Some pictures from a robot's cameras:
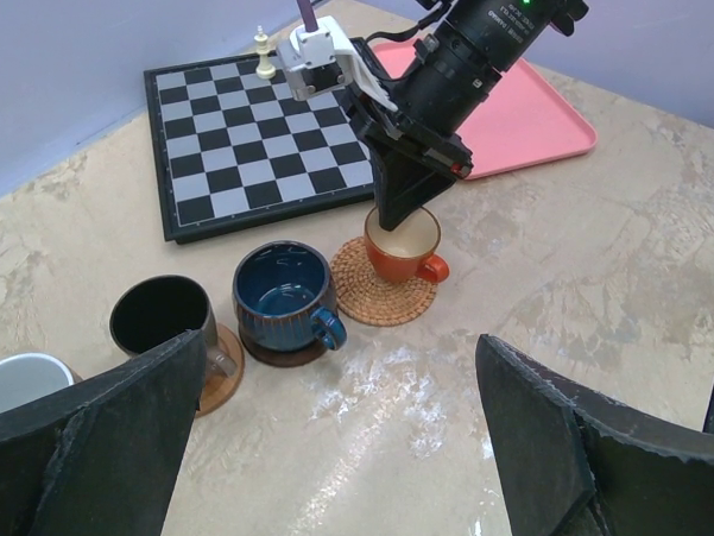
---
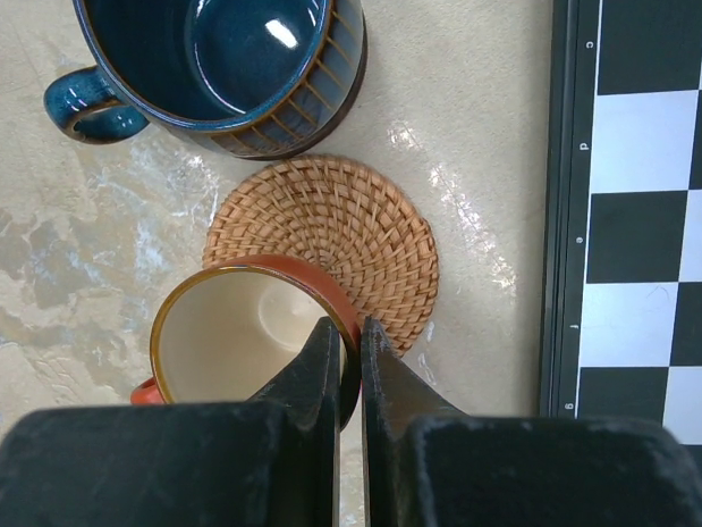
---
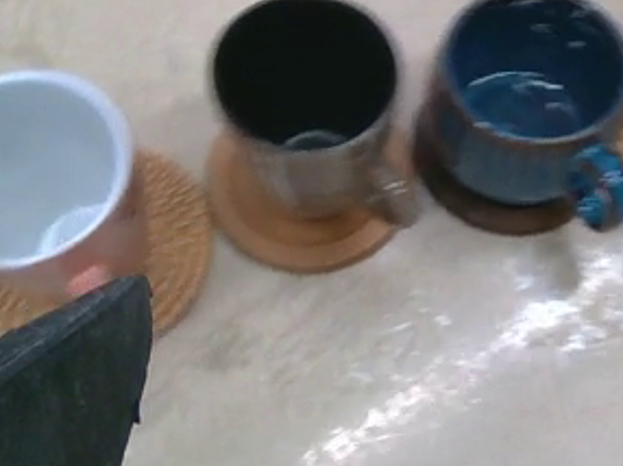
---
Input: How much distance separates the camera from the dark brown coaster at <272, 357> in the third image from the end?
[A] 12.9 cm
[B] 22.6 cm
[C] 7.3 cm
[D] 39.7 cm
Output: D
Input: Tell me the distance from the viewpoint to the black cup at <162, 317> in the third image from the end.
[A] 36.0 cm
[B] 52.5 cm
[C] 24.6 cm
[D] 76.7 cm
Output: A
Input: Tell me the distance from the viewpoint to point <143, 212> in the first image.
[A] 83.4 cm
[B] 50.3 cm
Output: B
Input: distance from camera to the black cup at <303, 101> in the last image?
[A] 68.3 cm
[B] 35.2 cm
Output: B
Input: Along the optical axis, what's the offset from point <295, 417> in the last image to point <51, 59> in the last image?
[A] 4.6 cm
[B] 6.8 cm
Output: B
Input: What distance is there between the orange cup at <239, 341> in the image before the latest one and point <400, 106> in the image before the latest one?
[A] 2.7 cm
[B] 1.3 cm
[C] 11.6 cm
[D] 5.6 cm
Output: C
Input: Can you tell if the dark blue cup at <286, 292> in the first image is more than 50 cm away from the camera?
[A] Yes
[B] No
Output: B
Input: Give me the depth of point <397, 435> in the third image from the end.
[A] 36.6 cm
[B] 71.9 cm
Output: A
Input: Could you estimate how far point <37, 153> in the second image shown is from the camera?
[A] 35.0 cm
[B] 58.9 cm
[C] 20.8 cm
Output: C
